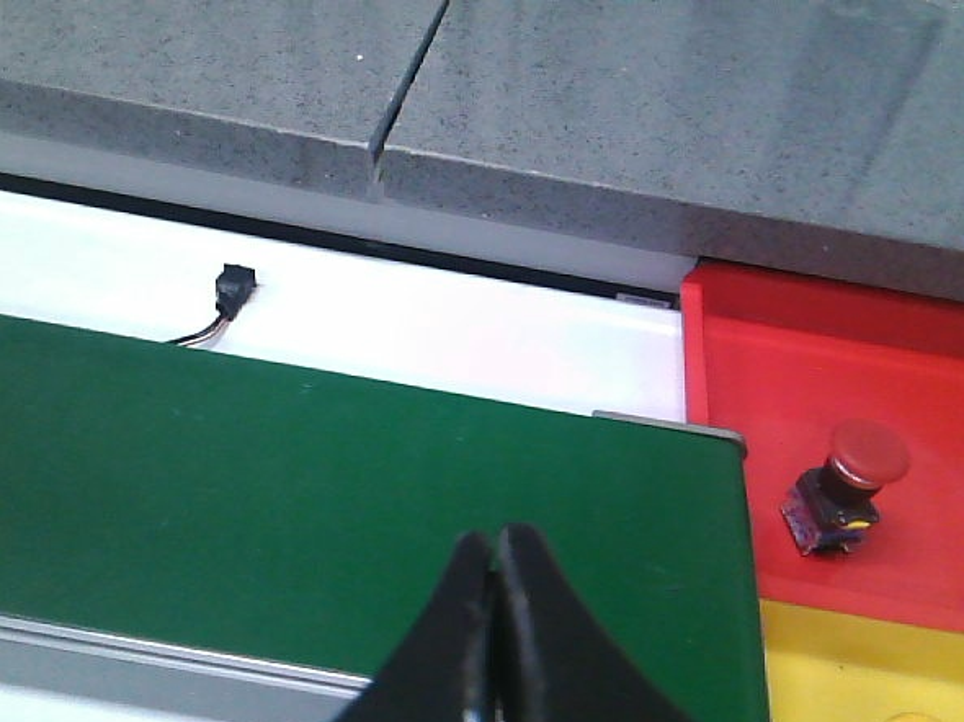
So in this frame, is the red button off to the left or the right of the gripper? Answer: right
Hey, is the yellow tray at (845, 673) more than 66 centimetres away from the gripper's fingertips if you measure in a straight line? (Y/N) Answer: N
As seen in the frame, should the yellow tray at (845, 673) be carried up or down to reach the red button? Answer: up
